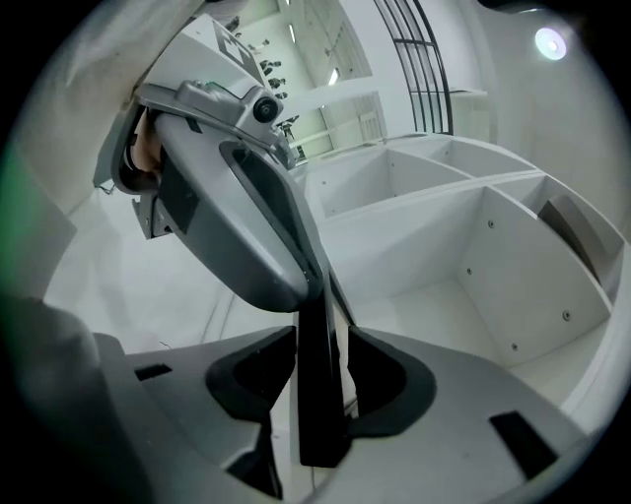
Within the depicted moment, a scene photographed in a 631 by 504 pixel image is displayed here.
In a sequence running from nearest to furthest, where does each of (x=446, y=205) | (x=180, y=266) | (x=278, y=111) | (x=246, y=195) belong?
(x=246, y=195)
(x=278, y=111)
(x=446, y=205)
(x=180, y=266)

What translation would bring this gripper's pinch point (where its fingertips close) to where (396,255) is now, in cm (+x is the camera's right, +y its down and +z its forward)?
(15.7, -3.6, 15.2)

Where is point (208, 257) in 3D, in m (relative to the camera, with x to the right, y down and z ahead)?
(-0.050, 0.005, 0.060)

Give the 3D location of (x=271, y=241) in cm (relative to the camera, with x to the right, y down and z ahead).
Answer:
(-2.1, -0.2, 6.7)

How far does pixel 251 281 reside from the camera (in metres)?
0.063

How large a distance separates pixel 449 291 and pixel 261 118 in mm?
473

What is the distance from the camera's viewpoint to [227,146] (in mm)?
76

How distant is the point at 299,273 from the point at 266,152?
11.2cm

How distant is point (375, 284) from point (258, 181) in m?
0.306

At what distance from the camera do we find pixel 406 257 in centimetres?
26.1

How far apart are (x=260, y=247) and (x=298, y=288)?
0.084ft

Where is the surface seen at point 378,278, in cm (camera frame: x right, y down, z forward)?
(13.0, 6.7, 29.8)

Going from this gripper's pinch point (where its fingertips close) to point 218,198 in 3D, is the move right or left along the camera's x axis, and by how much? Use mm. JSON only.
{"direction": "left", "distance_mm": 34}

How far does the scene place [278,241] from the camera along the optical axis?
0.070m

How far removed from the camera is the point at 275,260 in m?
0.064

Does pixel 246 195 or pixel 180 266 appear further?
pixel 180 266

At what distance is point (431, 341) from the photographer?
0.235 m

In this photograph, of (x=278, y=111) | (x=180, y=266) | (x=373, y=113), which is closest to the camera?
(x=278, y=111)

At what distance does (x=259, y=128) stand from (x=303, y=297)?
5.33 inches

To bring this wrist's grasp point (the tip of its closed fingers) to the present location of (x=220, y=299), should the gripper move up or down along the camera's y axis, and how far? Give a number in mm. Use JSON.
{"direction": "down", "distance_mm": 186}

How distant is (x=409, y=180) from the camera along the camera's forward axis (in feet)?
1.411

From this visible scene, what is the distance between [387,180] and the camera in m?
0.576

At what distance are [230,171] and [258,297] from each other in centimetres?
6.5

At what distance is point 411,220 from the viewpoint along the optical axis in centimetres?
21.1

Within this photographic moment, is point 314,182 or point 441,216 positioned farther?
point 314,182

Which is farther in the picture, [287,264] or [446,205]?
[446,205]

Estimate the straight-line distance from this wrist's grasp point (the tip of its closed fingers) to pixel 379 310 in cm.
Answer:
30.2
